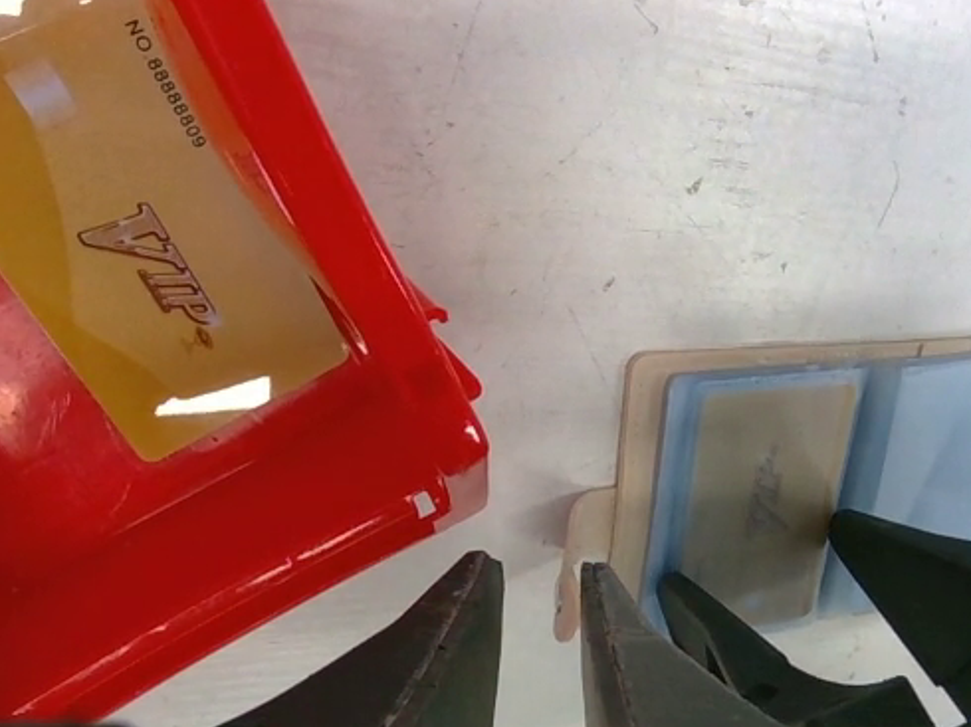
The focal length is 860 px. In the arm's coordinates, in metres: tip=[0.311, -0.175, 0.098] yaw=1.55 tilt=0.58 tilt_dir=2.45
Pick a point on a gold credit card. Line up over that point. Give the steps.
Gold credit card: pixel (66, 133)
Spot straight below the gripper: (473, 486)
Offset right in the image ≈ -0.067 m
Offset up in the image ≈ 0.069 m
Image right, in the arm's axes = (cos(yaw), sin(yaw)) = (cos(1.55), sin(1.55)) = (0.021, 1.000)
Image up, in the arm's axes = (-sin(yaw), cos(yaw)) = (-1.000, 0.021)
Move = offset right * image right + offset up * image up = -0.067 * (0.021, 1.000) + 0.069 * (-1.000, 0.021) = (-0.070, -0.066) m
Target = tip + move = (0.311, -0.175) + (-0.070, -0.066) = (0.241, -0.241) m
Distance to move = sqrt((-0.070)^2 + (-0.066)^2) = 0.096 m
Lined up before moving (within 0.02 m)? 0.096 >= 0.02, so no
